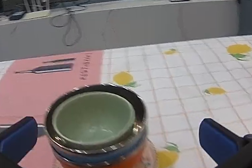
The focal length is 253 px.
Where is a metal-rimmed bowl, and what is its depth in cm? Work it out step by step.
Position in the image: (140, 107)
Edge pixels: (45, 126), (145, 112)
Apparent span = sqrt((145 - 45)**2 + (126 - 112)**2) = 101 px
True span ~ 12.0 cm
Distance = focal length * true span / apparent span = 253 * 12.0 / 101 = 30.1 cm
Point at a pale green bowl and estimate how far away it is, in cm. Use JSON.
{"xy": [93, 119], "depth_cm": 31.3}
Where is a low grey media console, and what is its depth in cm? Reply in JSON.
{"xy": [90, 22], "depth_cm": 169.1}
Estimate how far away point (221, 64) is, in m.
0.61
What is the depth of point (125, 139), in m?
0.26
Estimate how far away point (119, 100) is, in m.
0.32
